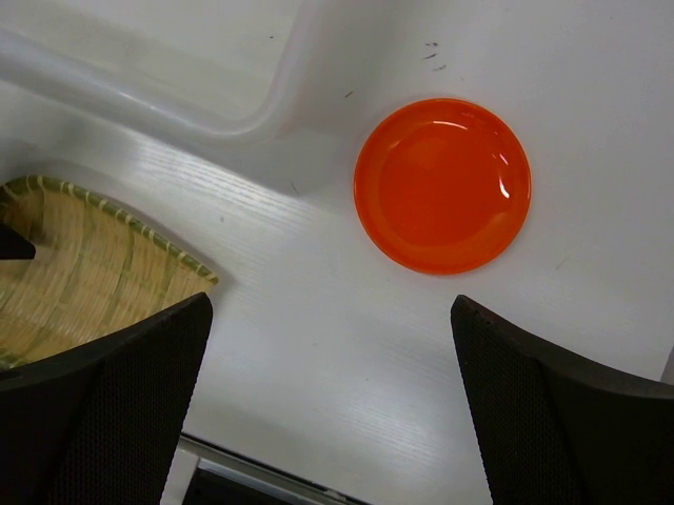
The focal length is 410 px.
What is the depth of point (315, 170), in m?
0.371
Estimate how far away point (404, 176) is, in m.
0.362
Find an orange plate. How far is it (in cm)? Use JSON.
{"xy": [442, 184], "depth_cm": 36.2}
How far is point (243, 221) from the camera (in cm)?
37.3
